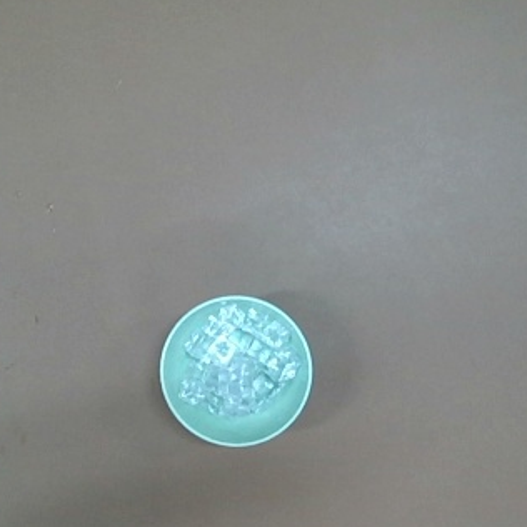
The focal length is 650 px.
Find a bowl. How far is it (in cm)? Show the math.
Position in the image: (172, 384)
Edges: (160, 371), (312, 371)
Size in the image = 312 - 160 = 152 px
True size ≈ 13.6 cm
Distance = focal length · true size / size in the image = 650 · 13.6 / 152 = 58.2 cm
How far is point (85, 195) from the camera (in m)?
0.61
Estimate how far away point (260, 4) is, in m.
0.59
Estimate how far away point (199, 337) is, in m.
0.59
